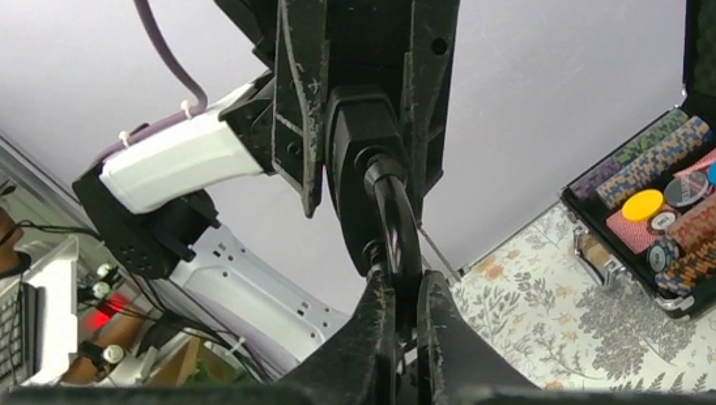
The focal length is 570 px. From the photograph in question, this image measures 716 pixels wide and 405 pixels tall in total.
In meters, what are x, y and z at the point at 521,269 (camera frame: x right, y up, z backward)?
(0.226, -0.093, -0.758)

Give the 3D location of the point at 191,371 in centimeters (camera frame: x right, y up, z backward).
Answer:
(-27.9, -28.6, -97.9)

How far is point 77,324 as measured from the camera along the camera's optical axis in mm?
792

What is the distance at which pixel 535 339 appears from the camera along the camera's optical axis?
64.2 cm

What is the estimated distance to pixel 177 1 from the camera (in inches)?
30.40

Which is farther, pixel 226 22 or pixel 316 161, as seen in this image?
pixel 226 22

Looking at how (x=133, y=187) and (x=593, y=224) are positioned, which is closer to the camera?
(x=133, y=187)

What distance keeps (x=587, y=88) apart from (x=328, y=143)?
746mm

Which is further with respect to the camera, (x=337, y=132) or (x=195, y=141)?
(x=195, y=141)

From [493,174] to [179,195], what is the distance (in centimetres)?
53.4

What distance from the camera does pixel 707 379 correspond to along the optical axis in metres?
0.46

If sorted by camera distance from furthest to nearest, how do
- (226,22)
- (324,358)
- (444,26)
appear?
(226,22) > (444,26) > (324,358)

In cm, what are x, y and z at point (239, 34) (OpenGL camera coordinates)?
(-15.9, 22.9, -79.0)

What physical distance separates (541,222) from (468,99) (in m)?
0.21

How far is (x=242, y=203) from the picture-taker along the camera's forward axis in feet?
2.92

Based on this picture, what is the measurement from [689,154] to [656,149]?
3.8cm

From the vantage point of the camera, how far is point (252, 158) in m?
0.43

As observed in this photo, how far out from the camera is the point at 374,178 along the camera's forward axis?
0.17 m

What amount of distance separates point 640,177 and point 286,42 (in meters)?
0.56

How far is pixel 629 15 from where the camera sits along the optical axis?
0.81 metres

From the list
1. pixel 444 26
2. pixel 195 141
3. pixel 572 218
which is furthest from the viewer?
pixel 572 218

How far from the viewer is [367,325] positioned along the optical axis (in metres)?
0.10

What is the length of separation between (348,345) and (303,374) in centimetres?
1.6
